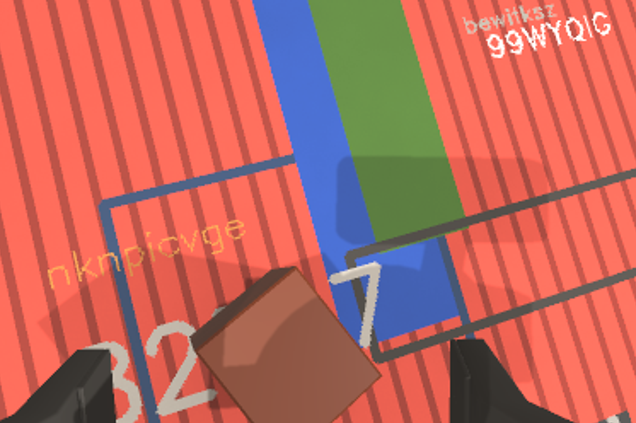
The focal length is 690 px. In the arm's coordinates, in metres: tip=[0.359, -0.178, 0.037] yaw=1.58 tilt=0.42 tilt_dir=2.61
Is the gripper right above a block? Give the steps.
Block: pixel (285, 360)
Spot straight below the gripper: (245, 363)
Offset right in the picture: about 0.011 m
Offset up in the picture: about 0.000 m
Picture right, in the arm's axes = (cos(yaw), sin(yaw)) = (cos(1.58), sin(1.58)) = (-0.009, 1.000)
Picture up, in the arm's axes = (-sin(yaw), cos(yaw)) = (-1.000, -0.009)
Move = offset right * picture right + offset up * picture up = 0.011 * (-0.009, 1.000) + 0.000 * (-1.000, -0.009) = (0.000, 0.011) m
Goal = tip + move = (0.359, -0.178) + (0.000, 0.011) = (0.359, -0.167) m
Distance to move = sqrt(0.000^2 + 0.011^2) = 0.011 m
Lined up (within 0.02 m)? 0.011 < 0.02, so yes
